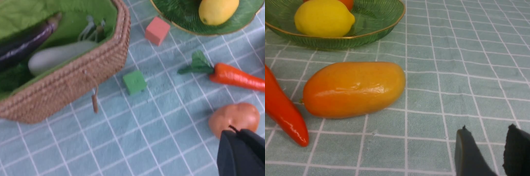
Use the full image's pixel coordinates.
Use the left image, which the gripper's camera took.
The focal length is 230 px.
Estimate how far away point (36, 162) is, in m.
0.396
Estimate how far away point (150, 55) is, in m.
0.471
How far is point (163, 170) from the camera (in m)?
0.415
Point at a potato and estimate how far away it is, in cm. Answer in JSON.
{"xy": [233, 119], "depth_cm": 38.8}
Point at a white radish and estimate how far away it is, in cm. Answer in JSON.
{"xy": [57, 56], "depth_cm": 37.3}
